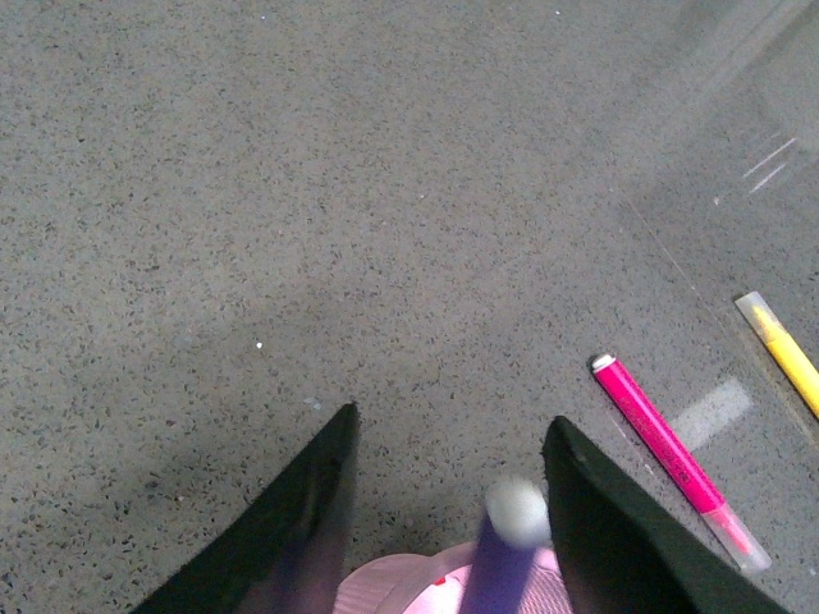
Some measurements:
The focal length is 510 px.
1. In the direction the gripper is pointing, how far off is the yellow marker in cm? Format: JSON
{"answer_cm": 20.1}
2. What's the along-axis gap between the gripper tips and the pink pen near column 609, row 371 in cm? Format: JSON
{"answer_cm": 15.1}
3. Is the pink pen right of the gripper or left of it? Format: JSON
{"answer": "right"}
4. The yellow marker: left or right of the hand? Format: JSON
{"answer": "right"}
